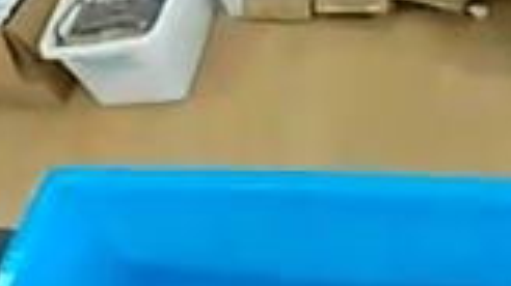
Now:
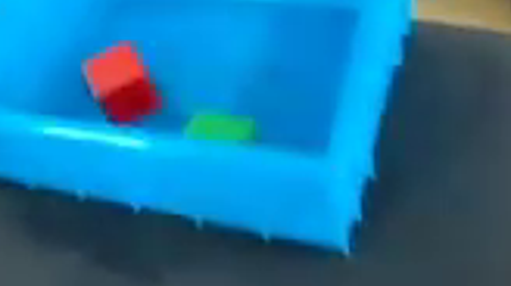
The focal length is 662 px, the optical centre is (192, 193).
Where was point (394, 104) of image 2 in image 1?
out of view
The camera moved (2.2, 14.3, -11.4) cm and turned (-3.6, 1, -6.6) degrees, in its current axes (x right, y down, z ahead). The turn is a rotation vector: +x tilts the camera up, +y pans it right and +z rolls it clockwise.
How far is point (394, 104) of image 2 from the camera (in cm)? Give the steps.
In image 1: out of view, so can't triangulate
Depth by eye ≈ 31.9 cm
